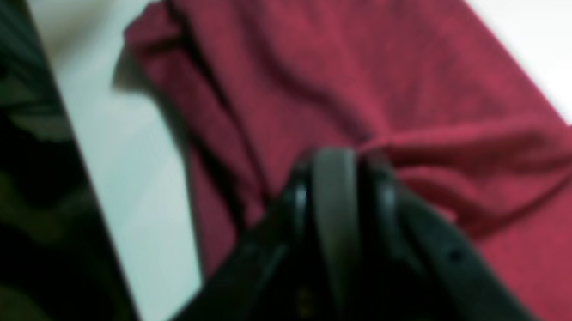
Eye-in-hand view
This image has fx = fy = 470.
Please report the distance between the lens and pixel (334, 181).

Around 103 mm

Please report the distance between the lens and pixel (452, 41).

Around 213 mm

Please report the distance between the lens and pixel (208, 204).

Around 199 mm

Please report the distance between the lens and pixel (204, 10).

Around 229 mm

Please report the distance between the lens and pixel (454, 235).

Around 85 mm

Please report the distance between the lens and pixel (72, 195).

Around 1087 mm

